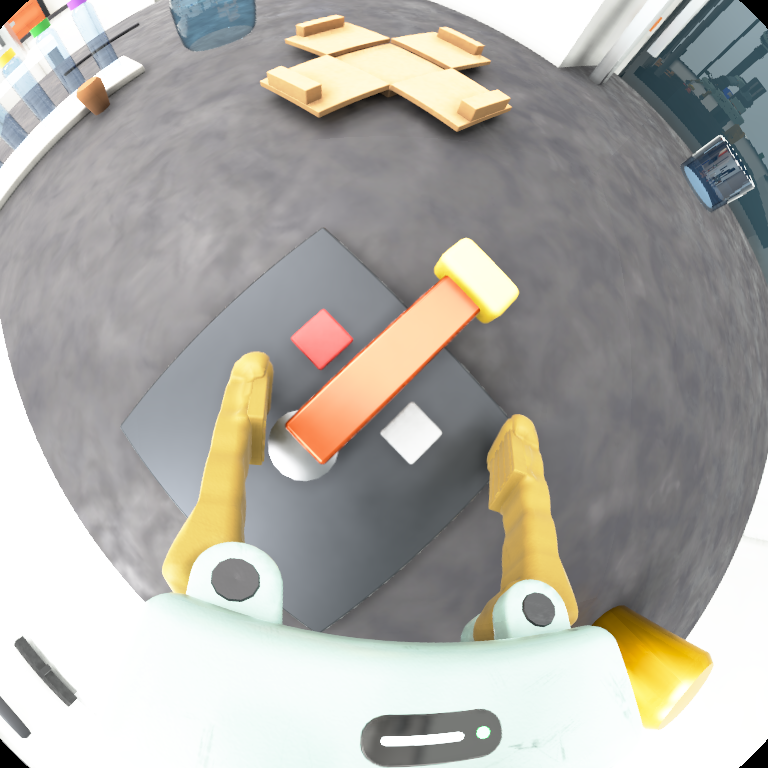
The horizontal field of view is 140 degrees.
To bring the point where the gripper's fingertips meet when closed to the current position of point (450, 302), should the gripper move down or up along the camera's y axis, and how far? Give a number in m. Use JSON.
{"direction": "up", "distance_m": 0.046}

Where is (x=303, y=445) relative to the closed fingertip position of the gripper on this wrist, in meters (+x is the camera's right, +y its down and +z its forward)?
(-0.033, 0.011, -0.020)

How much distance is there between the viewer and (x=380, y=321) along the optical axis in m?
0.153

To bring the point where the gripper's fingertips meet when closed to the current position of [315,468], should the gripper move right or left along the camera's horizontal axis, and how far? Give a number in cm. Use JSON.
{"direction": "left", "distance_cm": 2.8}

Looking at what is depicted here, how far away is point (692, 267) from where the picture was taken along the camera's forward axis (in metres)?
0.218

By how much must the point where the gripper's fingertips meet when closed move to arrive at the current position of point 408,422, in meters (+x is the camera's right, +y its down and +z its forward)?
(0.009, 0.006, 0.011)

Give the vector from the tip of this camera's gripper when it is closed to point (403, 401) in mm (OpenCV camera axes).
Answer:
(7, -4, 15)

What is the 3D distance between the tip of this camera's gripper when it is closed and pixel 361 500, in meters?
0.046

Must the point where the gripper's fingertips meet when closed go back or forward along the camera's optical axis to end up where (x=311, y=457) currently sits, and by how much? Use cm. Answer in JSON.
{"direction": "back", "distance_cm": 1.9}

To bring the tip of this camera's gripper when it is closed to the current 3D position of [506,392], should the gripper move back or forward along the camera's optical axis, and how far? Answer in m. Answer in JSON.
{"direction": "forward", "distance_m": 0.035}

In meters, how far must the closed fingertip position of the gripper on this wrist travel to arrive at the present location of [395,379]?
0.020

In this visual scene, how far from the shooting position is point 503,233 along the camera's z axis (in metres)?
0.181

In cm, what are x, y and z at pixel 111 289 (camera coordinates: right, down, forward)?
(-17.9, -6.2, 14.6)

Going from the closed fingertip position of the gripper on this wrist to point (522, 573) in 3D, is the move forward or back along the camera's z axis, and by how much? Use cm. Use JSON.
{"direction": "back", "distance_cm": 6.7}

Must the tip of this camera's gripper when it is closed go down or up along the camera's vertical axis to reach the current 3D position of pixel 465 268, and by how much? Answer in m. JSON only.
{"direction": "up", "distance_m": 0.060}

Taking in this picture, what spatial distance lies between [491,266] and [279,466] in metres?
0.120

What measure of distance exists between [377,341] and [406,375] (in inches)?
0.68

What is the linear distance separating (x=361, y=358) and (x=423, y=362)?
0.024 m

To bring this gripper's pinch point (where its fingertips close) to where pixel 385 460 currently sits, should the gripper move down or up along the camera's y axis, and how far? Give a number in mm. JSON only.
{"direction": "down", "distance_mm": 24}

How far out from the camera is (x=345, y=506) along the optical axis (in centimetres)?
14.2
